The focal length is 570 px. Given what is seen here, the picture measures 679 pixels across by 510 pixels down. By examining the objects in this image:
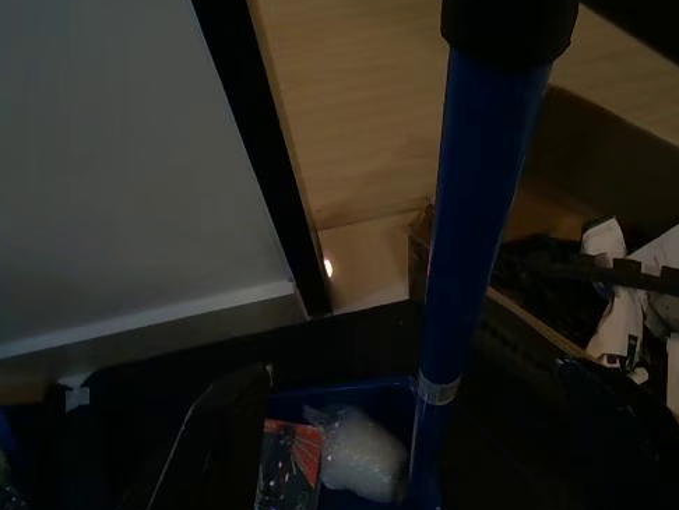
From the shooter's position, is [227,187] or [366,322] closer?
[227,187]

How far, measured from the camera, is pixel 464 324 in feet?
0.603

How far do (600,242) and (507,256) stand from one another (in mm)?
109

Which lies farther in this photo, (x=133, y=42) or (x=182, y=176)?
(x=182, y=176)

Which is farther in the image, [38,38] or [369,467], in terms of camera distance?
[369,467]

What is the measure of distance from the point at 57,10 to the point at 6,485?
52.5cm

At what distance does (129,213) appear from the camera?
1.700 ft

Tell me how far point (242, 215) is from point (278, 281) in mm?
143

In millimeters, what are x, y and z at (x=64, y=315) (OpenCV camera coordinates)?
(-304, 67, 638)

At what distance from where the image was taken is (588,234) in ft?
2.208

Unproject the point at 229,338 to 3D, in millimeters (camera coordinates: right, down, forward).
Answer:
(-142, 109, 735)

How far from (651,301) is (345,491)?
40.6 centimetres

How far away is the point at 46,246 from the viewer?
53.3 cm

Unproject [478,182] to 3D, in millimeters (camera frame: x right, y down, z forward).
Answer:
(30, -16, 121)

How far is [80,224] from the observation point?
1.694 feet

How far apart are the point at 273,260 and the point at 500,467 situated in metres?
0.343

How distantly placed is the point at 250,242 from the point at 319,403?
19.4cm

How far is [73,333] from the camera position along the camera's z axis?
0.668m

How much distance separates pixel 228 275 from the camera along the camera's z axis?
64.2 centimetres

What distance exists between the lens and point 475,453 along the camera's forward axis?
24.63 inches

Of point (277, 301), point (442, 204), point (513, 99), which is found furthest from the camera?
point (277, 301)

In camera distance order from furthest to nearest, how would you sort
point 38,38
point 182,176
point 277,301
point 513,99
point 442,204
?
point 277,301, point 182,176, point 38,38, point 442,204, point 513,99

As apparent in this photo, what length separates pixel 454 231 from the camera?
13.9cm
